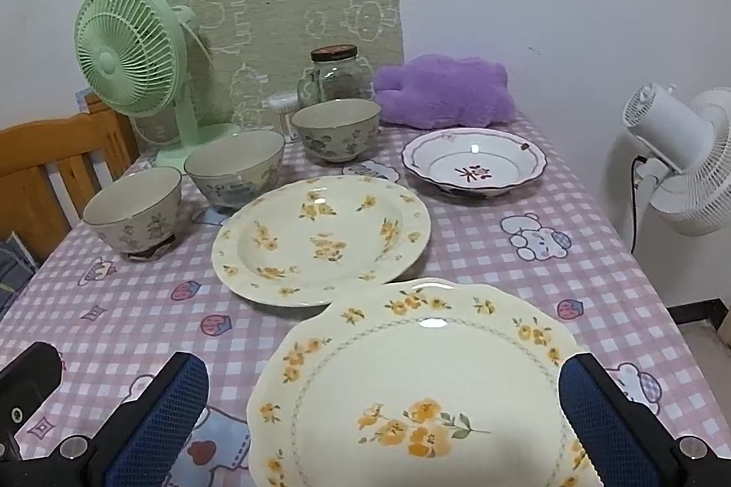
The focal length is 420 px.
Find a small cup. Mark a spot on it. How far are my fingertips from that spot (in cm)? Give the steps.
Where the fingertips would meet: pixel (387, 352), depth ≈ 12.9 cm
Small cup: pixel (336, 131), depth ≈ 50.5 cm
Ahead = object depth − fingertip depth = 50.5 − 12.9 = 37.6 cm
Right of the fingertips ≈ -6.0 cm
Down from the fingertips ≈ -16.7 cm
Distance = √(ahead² + right² + down²) = √(37.6² + (-6.0)² + (-16.7)²) = 41.6 cm
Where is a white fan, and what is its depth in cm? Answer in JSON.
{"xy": [711, 143], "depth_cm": 53.4}
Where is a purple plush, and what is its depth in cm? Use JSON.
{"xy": [430, 91], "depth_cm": 62.5}
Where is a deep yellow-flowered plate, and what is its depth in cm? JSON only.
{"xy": [415, 448], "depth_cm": 23.3}
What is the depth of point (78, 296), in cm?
37.8
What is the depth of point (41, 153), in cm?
71.3
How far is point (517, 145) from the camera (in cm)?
52.6
